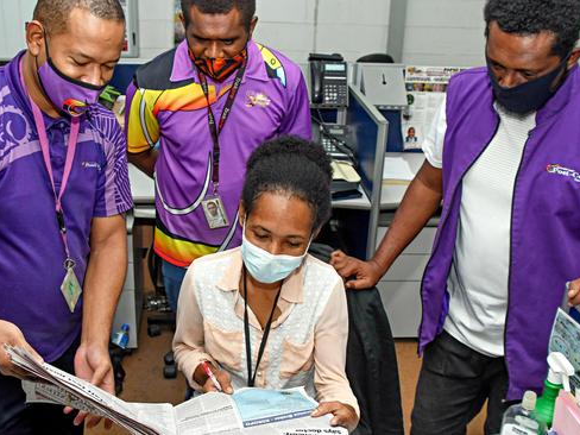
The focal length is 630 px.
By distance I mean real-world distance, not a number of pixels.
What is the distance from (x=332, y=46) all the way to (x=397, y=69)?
170 cm

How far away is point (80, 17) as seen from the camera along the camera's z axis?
114 centimetres

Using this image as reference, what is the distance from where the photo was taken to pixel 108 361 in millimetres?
1347

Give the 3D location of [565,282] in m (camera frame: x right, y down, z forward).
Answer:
(0.61, 0.14, 1.43)

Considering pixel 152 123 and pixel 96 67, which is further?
pixel 152 123

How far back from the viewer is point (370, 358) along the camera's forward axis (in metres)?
1.43

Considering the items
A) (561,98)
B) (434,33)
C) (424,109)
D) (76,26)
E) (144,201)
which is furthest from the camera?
(434,33)

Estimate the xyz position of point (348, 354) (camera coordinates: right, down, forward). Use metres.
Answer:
(0.13, 0.31, 1.43)

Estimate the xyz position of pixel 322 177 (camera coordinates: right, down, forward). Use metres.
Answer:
(0.07, -0.09, 1.37)

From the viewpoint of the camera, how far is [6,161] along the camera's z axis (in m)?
1.18

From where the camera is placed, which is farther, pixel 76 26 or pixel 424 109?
pixel 424 109

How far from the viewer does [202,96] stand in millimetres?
1805

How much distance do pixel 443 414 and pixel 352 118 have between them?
5.34ft

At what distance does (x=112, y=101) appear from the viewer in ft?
9.34

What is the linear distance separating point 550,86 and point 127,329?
6.84ft

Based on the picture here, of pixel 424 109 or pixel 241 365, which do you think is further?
pixel 424 109

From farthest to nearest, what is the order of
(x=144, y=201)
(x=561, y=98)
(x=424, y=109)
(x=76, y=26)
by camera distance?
(x=424, y=109) → (x=144, y=201) → (x=561, y=98) → (x=76, y=26)

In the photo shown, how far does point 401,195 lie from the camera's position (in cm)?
278

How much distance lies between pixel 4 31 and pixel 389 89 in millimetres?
2402

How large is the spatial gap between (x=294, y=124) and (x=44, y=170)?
88cm

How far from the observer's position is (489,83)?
1.49 m

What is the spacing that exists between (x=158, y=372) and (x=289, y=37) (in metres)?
2.84

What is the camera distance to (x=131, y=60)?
4.32m
